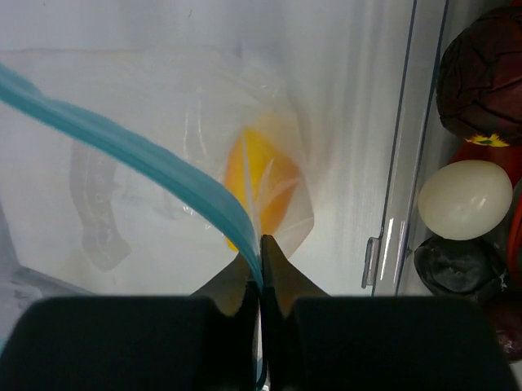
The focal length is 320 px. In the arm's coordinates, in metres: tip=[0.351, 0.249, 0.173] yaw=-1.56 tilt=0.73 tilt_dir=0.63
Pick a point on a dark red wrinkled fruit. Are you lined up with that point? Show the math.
Dark red wrinkled fruit: at (479, 83)
Spot straight below the gripper: (345, 174)
Gap right in the image ≈ 0.083 m
Gap up in the image ≈ 0.070 m
Image right, in the arm's axes = (cos(yaw), sin(yaw)) = (cos(-1.56), sin(-1.56)) = (0.011, -1.000)
Image up, in the arm's axes = (-sin(yaw), cos(yaw)) = (1.000, 0.011)
Move = gap right × image right + gap up × image up = 0.083 × (0.011, -1.000) + 0.070 × (1.000, 0.011) = (0.071, -0.082) m
Target = tip + move = (0.351, 0.249) + (0.071, -0.082) = (0.422, 0.167) m
Length of the move = √(0.071² + (-0.082)²) = 0.108 m
Lined up (within 0.02 m)? 0.108 ≥ 0.02, so no
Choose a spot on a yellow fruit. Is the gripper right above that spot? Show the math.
Yellow fruit: at (274, 174)
Spot straight below the gripper: (345, 174)
Gap right in the image ≈ -0.059 m
Gap up in the image ≈ -0.001 m
Image right, in the arm's axes = (cos(yaw), sin(yaw)) = (cos(-1.56), sin(-1.56)) = (0.011, -1.000)
Image up, in the arm's axes = (-sin(yaw), cos(yaw)) = (1.000, 0.011)
Move = gap right × image right + gap up × image up = -0.059 × (0.011, -1.000) + (-0.001) × (1.000, 0.011) = (-0.002, 0.059) m
Target = tip + move = (0.351, 0.249) + (-0.002, 0.059) = (0.349, 0.308) m
Length of the move = √((-0.002)² + 0.059²) = 0.059 m
Lined up (within 0.02 m)? 0.059 ≥ 0.02, so no
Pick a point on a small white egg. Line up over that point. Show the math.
Small white egg: at (465, 199)
Spot straight below the gripper: (345, 174)
Gap right in the image ≈ 0.087 m
Gap up in the image ≈ 0.006 m, ignoring height (the point only appears below the landing spot because of the viewpoint)
Image right, in the arm's axes = (cos(yaw), sin(yaw)) = (cos(-1.56), sin(-1.56)) = (0.011, -1.000)
Image up, in the arm's axes = (-sin(yaw), cos(yaw)) = (1.000, 0.011)
Move = gap right × image right + gap up × image up = 0.087 × (0.011, -1.000) + 0.006 × (1.000, 0.011) = (0.007, -0.087) m
Target = tip + move = (0.351, 0.249) + (0.007, -0.087) = (0.358, 0.162) m
Length of the move = √(0.007² + (-0.087)²) = 0.087 m
Lined up to begin with (within 0.02 m)? 0.087 ≥ 0.02, so no
